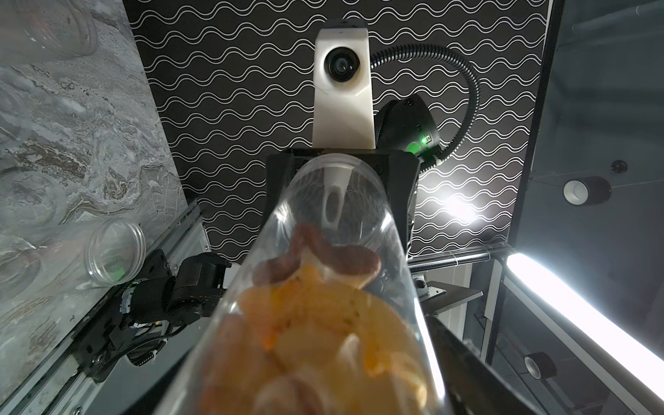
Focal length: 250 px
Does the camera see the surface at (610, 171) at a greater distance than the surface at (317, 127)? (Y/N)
Y
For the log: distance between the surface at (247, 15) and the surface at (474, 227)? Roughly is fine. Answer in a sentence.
The actual distance between the surface at (247, 15) and the surface at (474, 227) is close to 0.81 m.
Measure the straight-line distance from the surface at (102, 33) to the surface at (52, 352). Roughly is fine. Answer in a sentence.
The vector from the surface at (102, 33) to the surface at (52, 352) has a length of 0.44 m.
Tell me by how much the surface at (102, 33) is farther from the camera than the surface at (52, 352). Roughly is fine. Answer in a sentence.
The surface at (102, 33) is farther from the camera than the surface at (52, 352) by 0.10 m.
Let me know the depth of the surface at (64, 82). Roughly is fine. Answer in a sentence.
The range from the camera to the surface at (64, 82) is 0.32 m.
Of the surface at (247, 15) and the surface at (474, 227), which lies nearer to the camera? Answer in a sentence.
Of the surface at (247, 15) and the surface at (474, 227), the one in front from the camera's view is the surface at (247, 15).
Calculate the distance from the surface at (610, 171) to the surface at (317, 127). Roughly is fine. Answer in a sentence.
The surface at (610, 171) and the surface at (317, 127) are 2.68 m apart.
